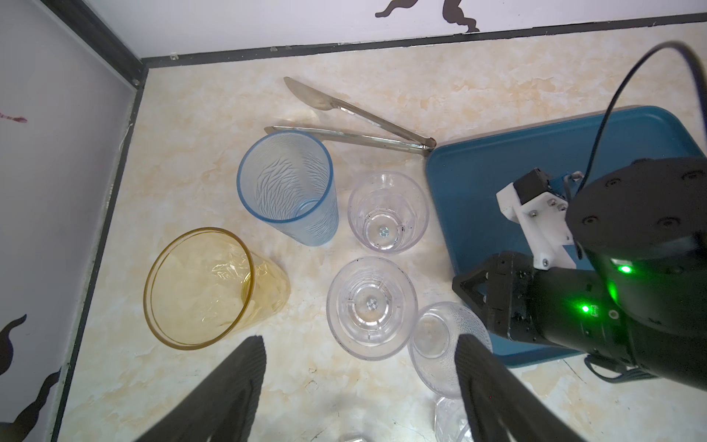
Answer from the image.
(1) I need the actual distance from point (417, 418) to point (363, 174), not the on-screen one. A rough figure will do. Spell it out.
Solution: Twenty-eight centimetres
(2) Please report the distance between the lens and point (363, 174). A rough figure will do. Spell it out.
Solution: Thirty-six centimetres
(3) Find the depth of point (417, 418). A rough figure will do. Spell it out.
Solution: Twenty-seven centimetres
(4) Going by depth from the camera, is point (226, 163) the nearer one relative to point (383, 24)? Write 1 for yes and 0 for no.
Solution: 1
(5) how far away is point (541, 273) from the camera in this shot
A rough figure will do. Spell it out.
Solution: Twenty centimetres
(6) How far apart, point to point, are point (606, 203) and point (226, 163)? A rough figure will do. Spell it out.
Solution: Forty-one centimetres
